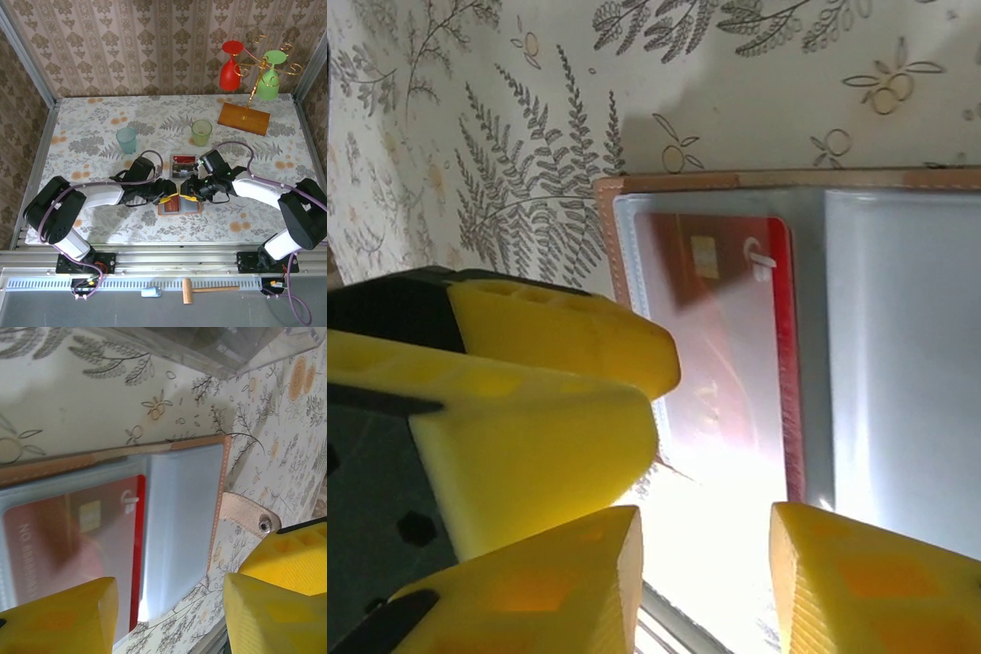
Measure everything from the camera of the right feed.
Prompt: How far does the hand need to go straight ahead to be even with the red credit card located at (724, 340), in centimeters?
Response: approximately 6.9 centimeters

